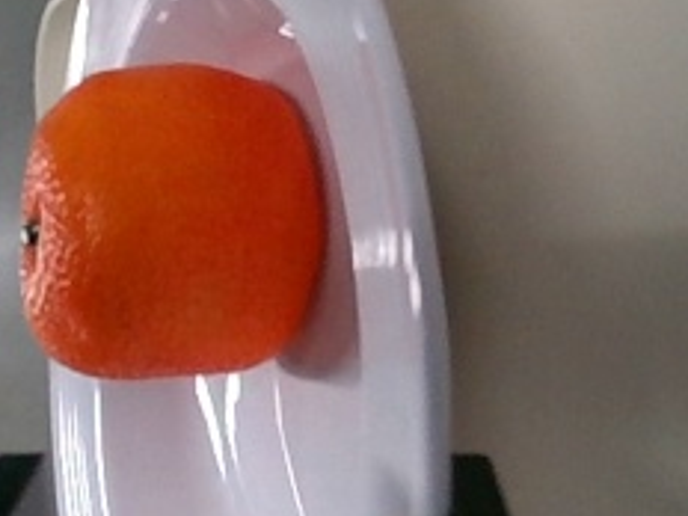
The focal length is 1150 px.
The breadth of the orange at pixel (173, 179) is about 0.059 m.
